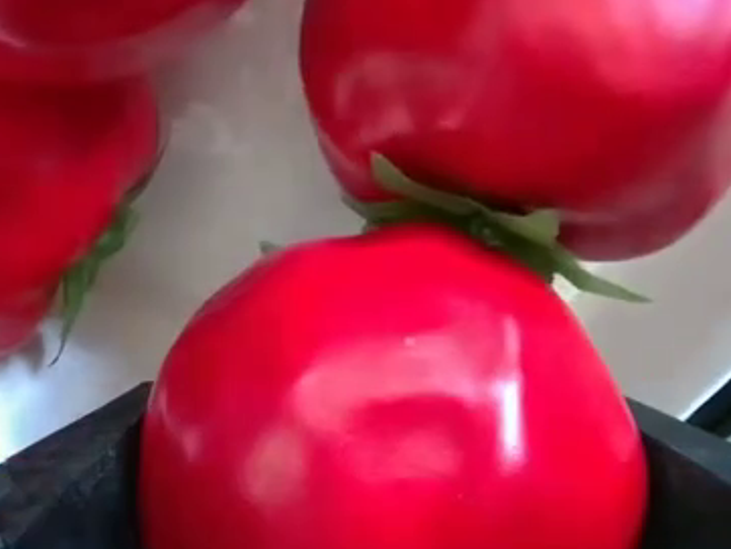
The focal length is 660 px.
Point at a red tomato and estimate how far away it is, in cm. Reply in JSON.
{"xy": [395, 456], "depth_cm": 6.8}
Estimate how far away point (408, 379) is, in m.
0.07
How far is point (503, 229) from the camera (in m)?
0.09
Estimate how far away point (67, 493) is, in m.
0.07
